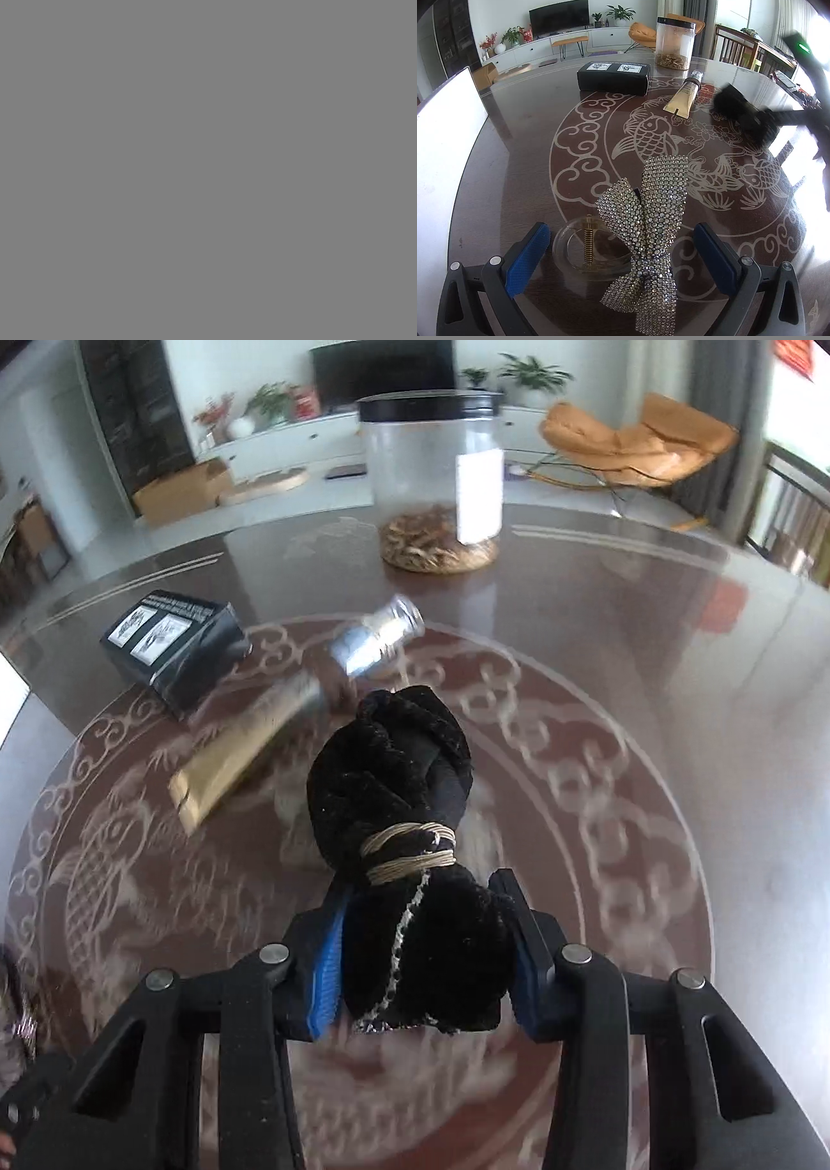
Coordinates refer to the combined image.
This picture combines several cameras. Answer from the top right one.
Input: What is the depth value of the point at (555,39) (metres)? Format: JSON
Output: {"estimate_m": 1.806}
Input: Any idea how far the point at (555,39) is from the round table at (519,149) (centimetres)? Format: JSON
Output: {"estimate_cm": 261.5}
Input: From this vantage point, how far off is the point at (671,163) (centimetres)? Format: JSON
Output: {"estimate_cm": 8.6}
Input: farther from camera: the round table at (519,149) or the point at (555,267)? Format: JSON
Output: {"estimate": "round table at (519,149)"}
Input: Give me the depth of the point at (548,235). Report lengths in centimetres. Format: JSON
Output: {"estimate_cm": 10.3}
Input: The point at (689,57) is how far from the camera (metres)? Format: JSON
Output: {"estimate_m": 0.303}
